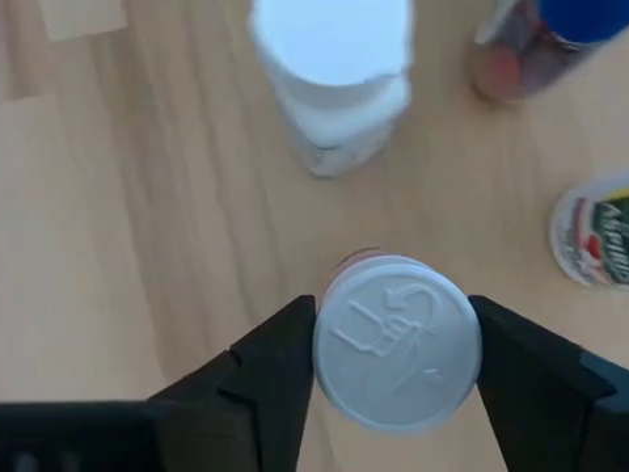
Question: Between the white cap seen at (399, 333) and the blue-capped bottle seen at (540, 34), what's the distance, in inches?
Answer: ~4.4 in.

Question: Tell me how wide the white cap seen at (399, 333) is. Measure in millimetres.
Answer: ~37 mm.

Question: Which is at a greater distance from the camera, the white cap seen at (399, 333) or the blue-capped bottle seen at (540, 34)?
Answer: The blue-capped bottle.

